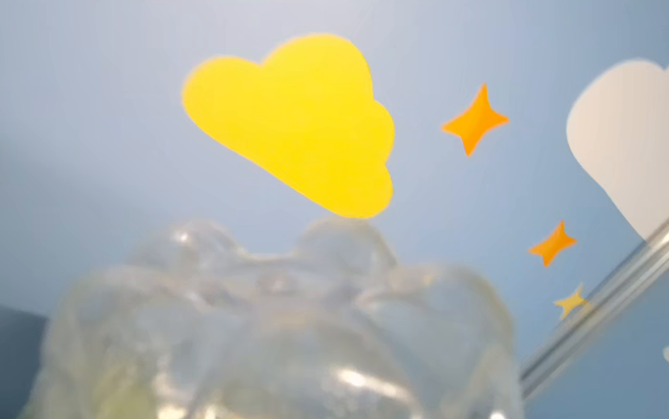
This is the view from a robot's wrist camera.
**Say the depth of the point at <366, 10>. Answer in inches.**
About 16 inches

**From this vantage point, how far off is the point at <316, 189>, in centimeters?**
About 47 centimeters

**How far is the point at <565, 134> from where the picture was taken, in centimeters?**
About 57 centimeters

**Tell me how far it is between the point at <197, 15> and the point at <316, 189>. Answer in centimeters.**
About 19 centimeters

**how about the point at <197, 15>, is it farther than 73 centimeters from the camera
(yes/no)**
No

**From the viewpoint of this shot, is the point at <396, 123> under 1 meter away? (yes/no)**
Yes

